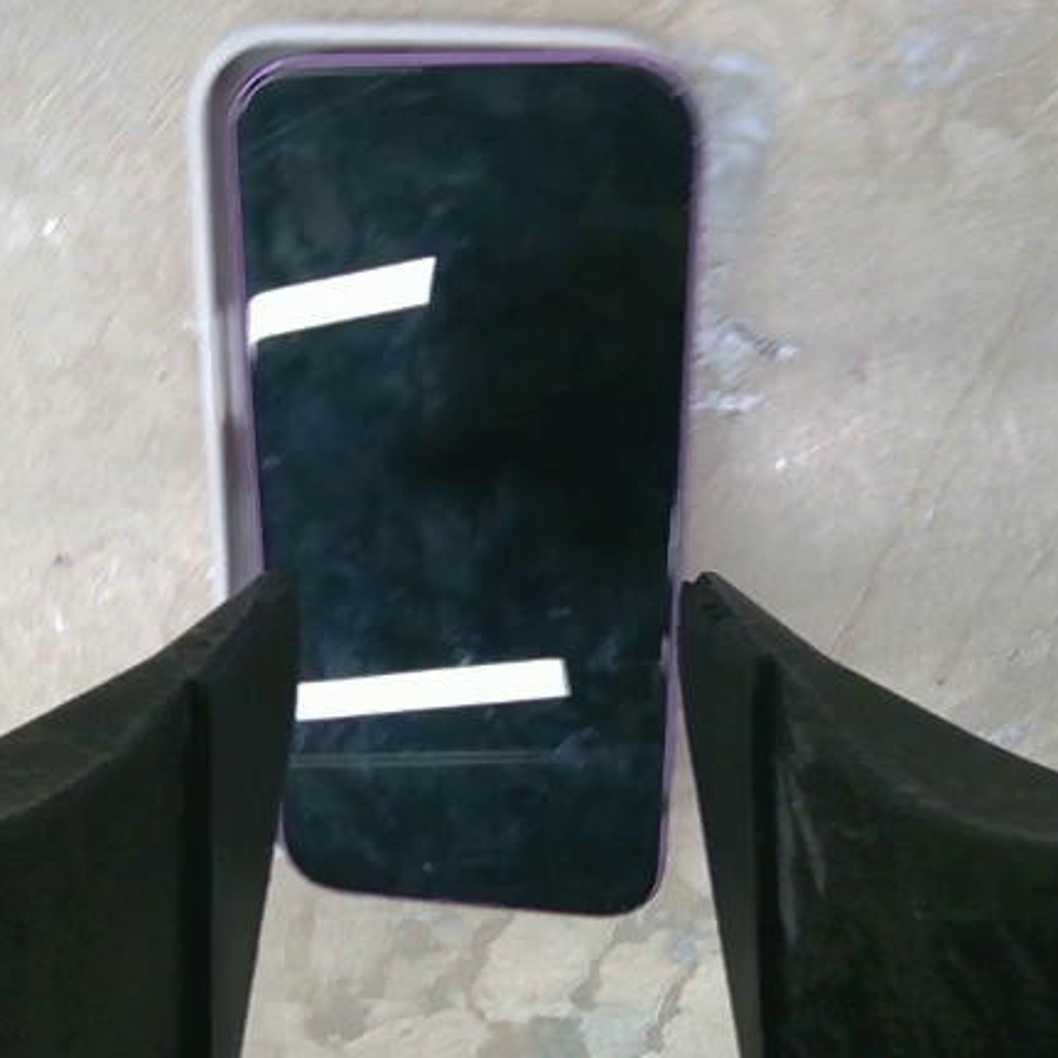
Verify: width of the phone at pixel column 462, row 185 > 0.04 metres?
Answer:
Yes.
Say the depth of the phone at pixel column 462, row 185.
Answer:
Estimated at 16.7 centimetres.
